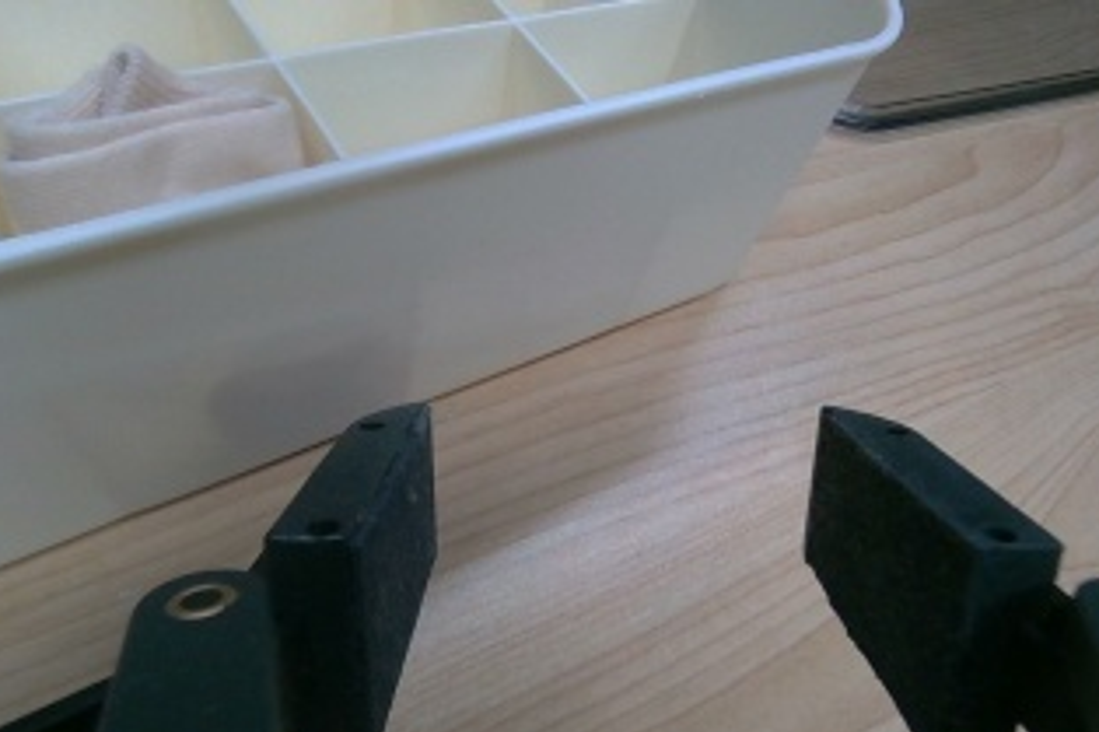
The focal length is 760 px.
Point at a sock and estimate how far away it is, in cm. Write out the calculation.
Pixel: (138, 134)
Opposite edges: (3, 159), (265, 94)
Size in the image = sqrt((265 - 3)**2 + (159 - 94)**2) = 270 px
True size ~ 4.4 cm
Depth = focal length * true size / size in the image = 760 * 4.4 / 270 = 12.4 cm
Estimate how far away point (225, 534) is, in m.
0.151
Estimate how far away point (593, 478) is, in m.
0.173
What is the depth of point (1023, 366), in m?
0.219
